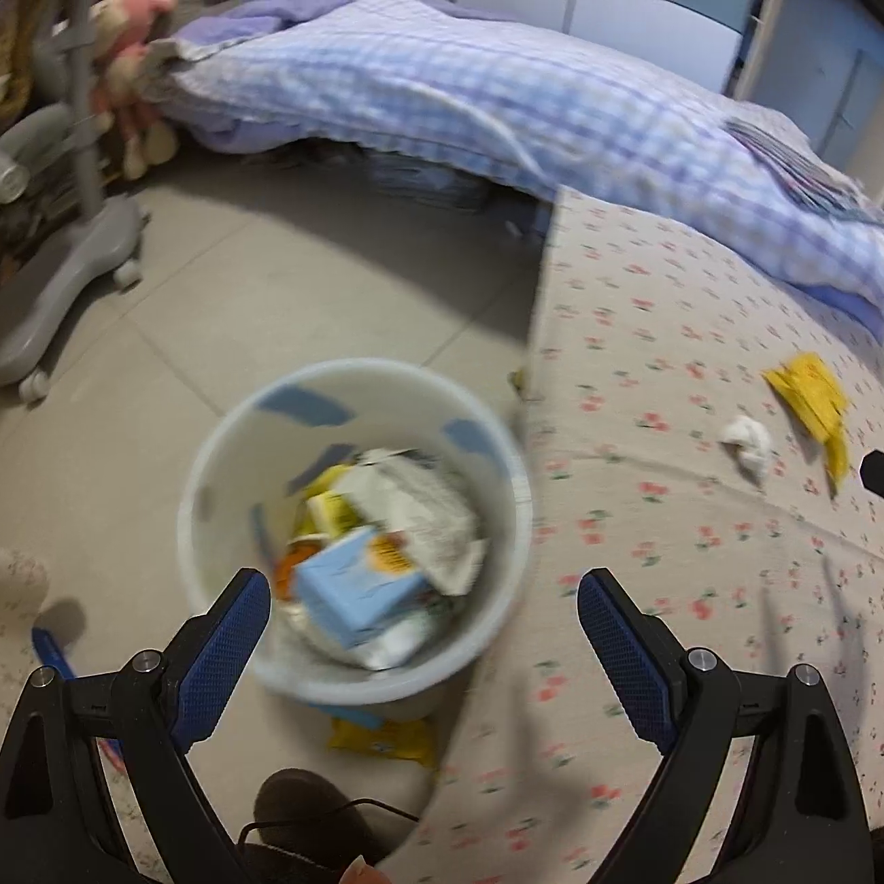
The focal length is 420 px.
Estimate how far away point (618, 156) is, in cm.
36.2
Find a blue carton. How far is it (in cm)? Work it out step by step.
Location: (358, 584)
Endpoints: (323, 549), (389, 621)
Apparent size = √((389 - 323)² + (621 - 549)²) = 98 px
Real size ≈ 5.1 cm
Depth = focal length × real size / apparent size = 420 × 5.1 / 98 = 21.9 cm
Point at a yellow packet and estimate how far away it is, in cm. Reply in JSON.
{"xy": [411, 741], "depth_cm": 38.4}
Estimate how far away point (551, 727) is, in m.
0.154
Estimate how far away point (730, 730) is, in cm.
4.2
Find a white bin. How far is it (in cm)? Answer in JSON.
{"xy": [324, 413], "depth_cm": 26.7}
